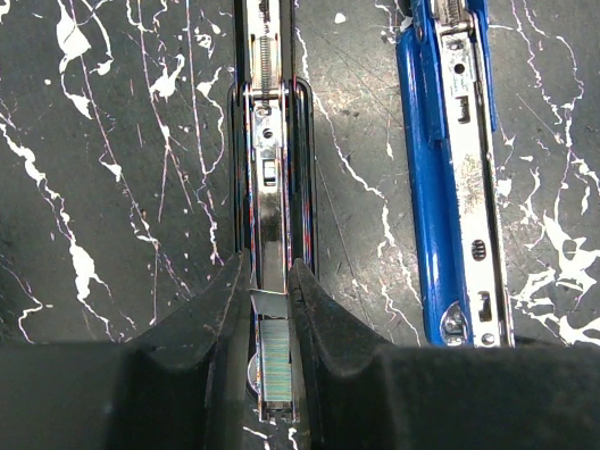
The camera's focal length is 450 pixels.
- Which has the lower depth value, the point at [247, 416] or the point at [216, 347]?
= point at [216, 347]
- What depth does the camera see the point at [116, 331] at in centimetres? Roughly is fine. Digits only.
= 22
- quick check: the point at [447, 52] or the point at [313, 269] closer to cam?
= point at [447, 52]
